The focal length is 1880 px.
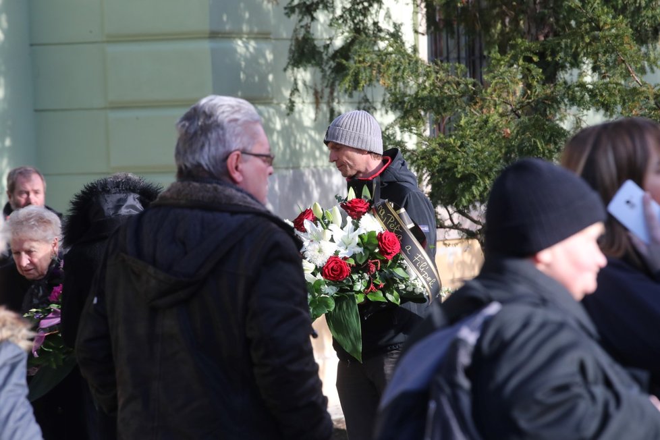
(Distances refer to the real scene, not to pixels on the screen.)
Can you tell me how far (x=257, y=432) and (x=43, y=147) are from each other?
9348 millimetres

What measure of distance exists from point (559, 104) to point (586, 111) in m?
0.45

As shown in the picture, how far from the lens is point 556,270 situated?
154 inches

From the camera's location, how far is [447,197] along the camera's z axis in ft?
37.3

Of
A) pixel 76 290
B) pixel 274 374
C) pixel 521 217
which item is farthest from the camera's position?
pixel 76 290

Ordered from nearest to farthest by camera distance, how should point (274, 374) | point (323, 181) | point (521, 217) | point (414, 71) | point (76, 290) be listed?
point (521, 217) → point (274, 374) → point (76, 290) → point (414, 71) → point (323, 181)

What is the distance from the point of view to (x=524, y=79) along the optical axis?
11.6m

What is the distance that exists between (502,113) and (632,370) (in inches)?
305

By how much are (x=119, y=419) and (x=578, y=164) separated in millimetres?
1556

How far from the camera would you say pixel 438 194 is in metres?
11.4

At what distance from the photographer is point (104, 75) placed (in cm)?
1383

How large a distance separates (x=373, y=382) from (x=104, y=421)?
1.29m

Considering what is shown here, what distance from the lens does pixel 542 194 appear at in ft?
12.5

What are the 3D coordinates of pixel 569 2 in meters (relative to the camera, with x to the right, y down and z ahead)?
(1.46, -1.33, 11.45)

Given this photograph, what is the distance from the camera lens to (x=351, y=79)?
12.0m

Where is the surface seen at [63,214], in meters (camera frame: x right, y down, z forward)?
(-1.95, -0.04, 13.78)

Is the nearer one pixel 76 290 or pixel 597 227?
pixel 597 227

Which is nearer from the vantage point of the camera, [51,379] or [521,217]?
[521,217]

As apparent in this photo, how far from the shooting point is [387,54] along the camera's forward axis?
11.8 meters

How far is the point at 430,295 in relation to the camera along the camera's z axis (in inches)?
312

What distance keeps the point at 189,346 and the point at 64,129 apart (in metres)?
9.23

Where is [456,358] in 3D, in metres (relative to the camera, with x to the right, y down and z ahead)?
(0.24, 0.26, 3.50)

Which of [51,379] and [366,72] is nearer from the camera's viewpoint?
[51,379]
